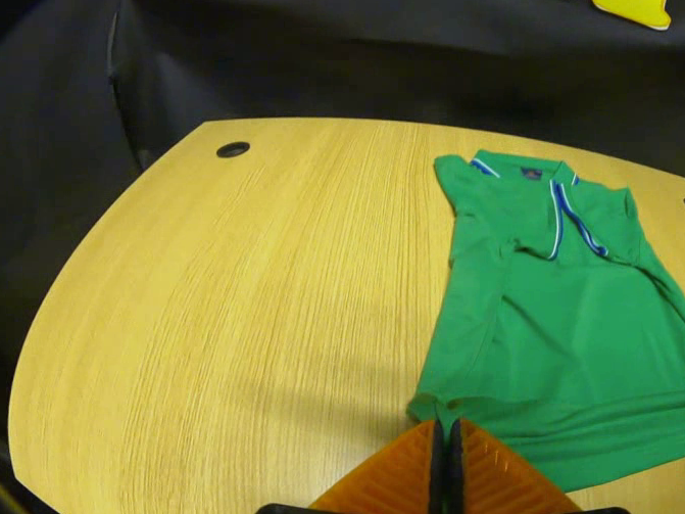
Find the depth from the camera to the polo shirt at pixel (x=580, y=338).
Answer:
About 20.8 centimeters
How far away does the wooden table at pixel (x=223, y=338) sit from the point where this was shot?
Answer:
About 25.0 centimeters
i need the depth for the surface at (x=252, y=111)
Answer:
About 58.1 centimeters
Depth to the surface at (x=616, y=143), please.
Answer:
About 44.8 centimeters
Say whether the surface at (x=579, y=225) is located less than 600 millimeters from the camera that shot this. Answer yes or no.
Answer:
Yes
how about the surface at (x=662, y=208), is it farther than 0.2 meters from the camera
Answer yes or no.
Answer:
Yes
